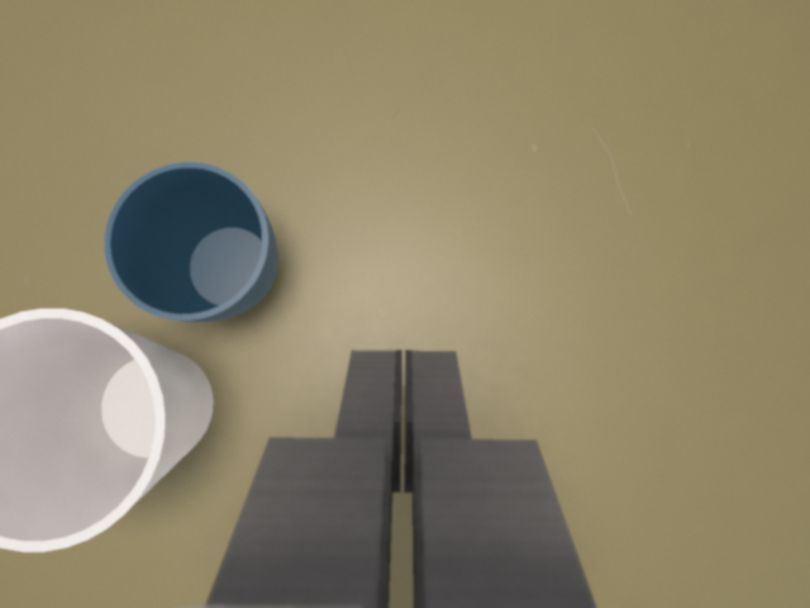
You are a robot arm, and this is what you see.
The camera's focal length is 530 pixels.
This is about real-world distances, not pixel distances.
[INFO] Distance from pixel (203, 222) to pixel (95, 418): 10 cm
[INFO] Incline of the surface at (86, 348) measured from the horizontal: 82°
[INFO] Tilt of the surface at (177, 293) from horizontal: 78°
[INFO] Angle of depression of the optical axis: 83°
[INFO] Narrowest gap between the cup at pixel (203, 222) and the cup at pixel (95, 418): 1 cm
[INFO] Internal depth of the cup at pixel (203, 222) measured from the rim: 6 cm
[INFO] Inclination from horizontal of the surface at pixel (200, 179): 87°
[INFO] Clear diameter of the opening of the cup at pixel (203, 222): 6 cm
